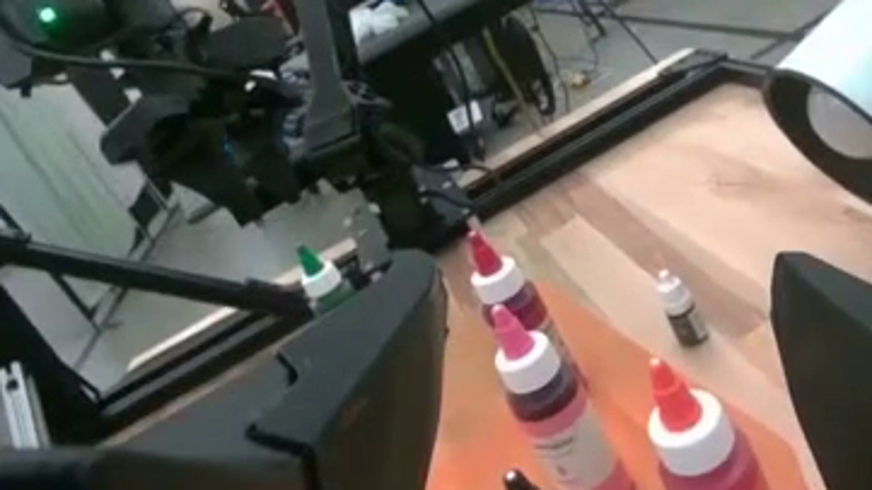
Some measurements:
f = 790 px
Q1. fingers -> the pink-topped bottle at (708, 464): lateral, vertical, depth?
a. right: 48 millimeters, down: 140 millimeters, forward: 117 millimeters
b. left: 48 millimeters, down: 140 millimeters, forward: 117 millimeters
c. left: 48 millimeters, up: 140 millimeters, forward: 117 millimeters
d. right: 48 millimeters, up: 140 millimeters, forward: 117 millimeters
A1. a

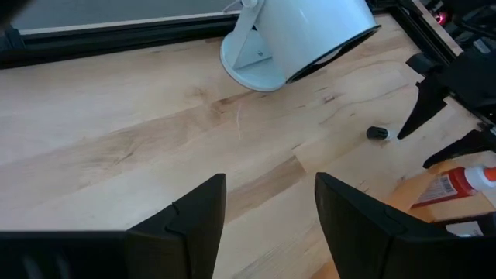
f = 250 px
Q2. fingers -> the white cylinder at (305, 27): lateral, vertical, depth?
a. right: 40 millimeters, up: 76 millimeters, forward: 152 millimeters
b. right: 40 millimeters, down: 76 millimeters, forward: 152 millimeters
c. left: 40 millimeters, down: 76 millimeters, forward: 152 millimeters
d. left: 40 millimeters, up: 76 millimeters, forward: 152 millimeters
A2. a

